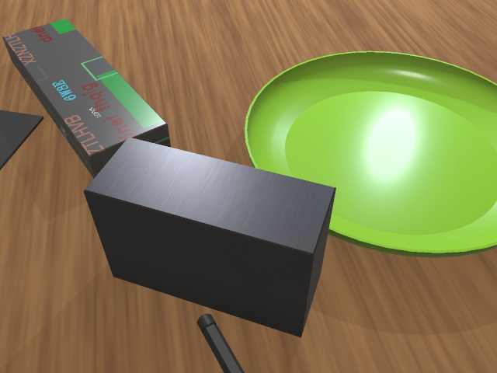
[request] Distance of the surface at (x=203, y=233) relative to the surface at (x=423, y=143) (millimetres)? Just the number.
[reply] 244
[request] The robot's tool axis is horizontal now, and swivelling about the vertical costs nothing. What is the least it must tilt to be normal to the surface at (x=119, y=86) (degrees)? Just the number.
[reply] 90
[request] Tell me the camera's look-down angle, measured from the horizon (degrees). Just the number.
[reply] 45
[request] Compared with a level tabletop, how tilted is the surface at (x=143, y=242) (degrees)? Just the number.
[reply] 90
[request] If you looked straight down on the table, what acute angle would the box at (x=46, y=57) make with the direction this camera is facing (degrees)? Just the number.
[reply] 35
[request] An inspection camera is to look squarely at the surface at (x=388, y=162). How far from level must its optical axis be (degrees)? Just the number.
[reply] 90
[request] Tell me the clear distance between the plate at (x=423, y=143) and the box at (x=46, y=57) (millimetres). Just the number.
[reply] 62
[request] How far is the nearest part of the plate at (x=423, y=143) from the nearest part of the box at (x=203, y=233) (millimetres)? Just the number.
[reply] 17
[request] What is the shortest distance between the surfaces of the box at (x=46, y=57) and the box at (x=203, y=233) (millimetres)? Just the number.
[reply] 61
